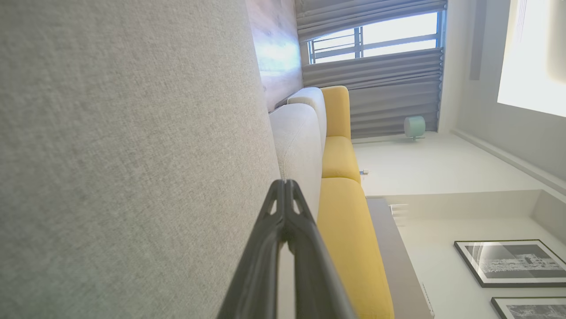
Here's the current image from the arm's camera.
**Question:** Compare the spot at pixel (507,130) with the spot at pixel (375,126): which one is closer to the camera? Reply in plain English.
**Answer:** the spot at pixel (507,130)

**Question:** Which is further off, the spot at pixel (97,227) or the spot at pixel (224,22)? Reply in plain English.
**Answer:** The spot at pixel (224,22) lies farther out.

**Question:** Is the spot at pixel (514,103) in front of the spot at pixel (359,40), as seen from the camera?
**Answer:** Yes.

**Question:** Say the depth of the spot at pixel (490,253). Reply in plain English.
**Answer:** The depth is 1.48 m.

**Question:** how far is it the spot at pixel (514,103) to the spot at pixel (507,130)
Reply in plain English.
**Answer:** Approximately 0.29 m.

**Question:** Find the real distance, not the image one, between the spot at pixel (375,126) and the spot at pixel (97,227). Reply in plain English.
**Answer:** Best guess: 3.87 m.

